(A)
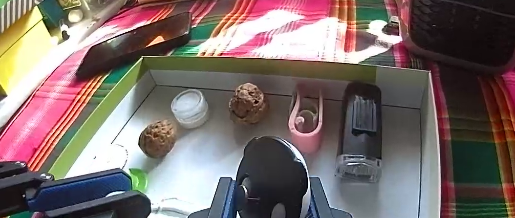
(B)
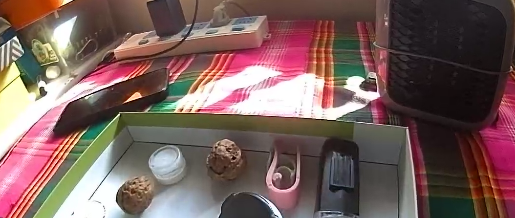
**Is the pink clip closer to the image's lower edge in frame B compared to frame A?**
yes

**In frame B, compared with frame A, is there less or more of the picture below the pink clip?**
less

